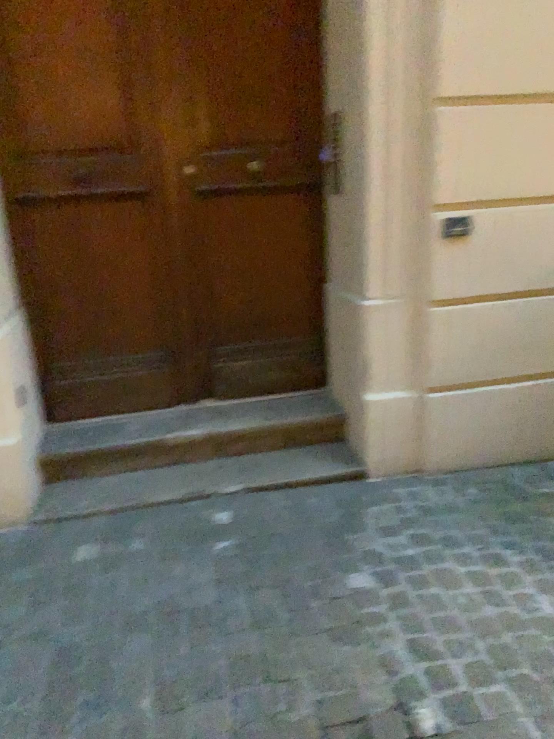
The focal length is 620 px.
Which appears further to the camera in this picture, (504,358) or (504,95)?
(504,358)

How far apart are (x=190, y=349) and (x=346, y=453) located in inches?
34.9

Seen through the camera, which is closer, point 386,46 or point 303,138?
point 386,46

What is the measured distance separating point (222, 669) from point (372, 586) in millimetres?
576

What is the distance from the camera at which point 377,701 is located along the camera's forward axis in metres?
1.59

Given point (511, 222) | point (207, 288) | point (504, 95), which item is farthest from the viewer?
point (207, 288)

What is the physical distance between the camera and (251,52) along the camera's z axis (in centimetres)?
265

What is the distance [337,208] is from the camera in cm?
274

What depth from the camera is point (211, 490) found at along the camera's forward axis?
259 cm

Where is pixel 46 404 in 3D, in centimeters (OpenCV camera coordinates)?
(-106, 20, 283)

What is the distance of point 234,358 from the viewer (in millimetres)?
3006

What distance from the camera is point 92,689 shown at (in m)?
1.64

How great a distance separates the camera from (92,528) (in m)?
2.35

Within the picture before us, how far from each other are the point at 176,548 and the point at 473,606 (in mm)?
1023

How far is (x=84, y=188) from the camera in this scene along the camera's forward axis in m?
2.65

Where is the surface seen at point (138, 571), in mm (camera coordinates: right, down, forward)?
(-468, 716, 2098)

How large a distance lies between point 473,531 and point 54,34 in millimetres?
2540

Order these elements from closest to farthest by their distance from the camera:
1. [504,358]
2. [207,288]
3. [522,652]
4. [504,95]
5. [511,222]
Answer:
[522,652], [504,95], [511,222], [504,358], [207,288]

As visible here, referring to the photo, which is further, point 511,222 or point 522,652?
point 511,222

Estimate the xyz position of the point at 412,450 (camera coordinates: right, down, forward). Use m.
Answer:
(0.60, 0.39, 2.70)

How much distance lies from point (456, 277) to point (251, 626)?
1.54 m

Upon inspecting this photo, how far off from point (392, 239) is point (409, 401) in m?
0.69

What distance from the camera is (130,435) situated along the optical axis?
276 cm
